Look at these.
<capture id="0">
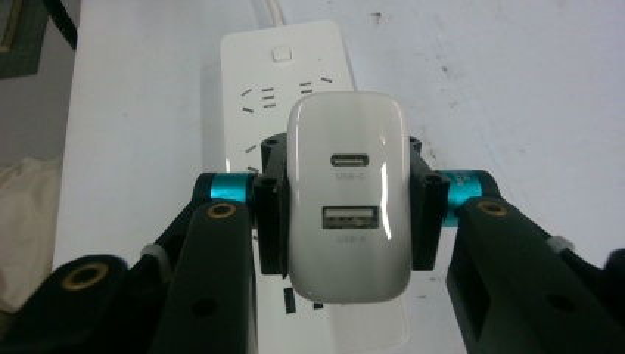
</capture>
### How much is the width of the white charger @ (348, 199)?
Maybe 3.5cm.

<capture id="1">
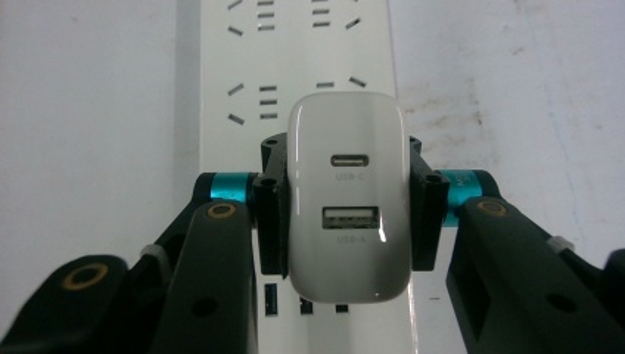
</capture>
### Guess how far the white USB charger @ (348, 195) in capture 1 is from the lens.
The depth is 9.0cm.

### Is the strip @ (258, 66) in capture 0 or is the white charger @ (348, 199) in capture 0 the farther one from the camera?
The strip is farther.

